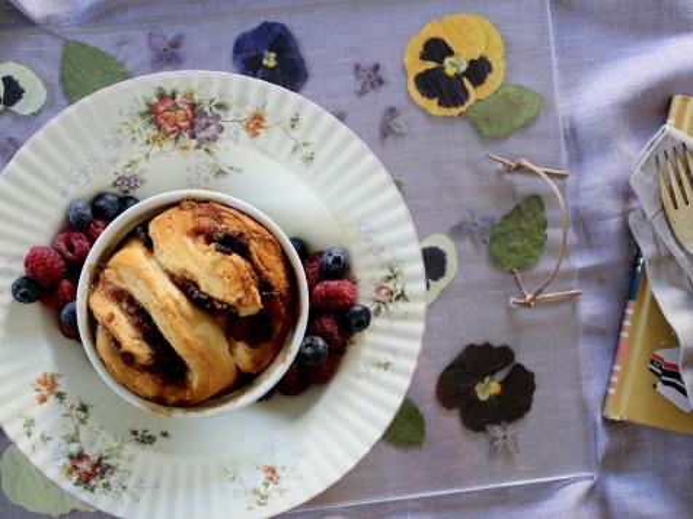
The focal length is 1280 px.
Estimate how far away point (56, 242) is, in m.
0.55
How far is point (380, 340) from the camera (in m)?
0.56
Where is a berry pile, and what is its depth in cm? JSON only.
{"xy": [325, 319], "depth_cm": 55.3}
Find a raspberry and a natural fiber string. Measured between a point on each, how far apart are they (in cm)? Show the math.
Raspberry: pixel (45, 266), depth ≈ 54.1 cm
Natural fiber string: pixel (561, 253), depth ≈ 62.5 cm
Offset across the image ≈ 23.2 cm
Depth offset = 62.5 − 54.1 = 8.4 cm
Distance = √(offset across the image² + depth offset²) = √(23.2² + 8.4²) = 24.7 cm
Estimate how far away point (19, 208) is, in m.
0.55
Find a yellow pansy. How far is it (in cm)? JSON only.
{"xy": [454, 63], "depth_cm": 63.6}
